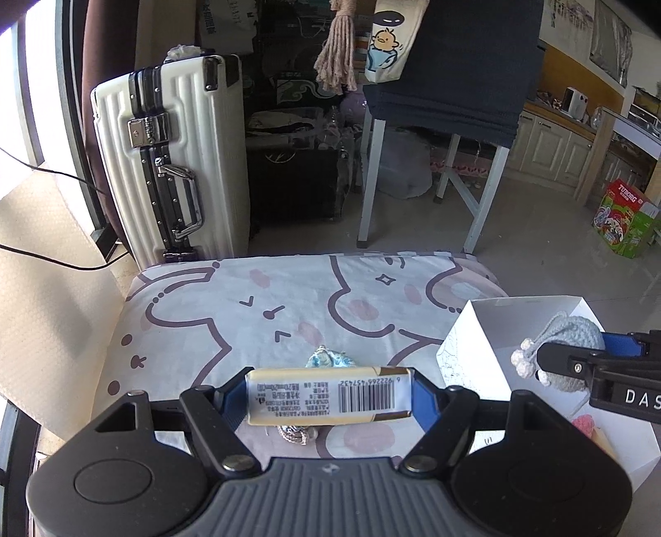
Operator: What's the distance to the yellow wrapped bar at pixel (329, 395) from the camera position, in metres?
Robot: ~0.12 metres.
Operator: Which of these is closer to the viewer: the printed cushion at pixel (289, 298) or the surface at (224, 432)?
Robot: The surface at (224, 432).
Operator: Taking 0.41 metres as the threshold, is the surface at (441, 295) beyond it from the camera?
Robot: Yes.
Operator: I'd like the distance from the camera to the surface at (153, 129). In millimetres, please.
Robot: ~366 millimetres.
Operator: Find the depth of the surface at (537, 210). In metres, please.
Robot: ~1.26 metres.
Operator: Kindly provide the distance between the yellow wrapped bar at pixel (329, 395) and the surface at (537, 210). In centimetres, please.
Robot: ~163 centimetres.
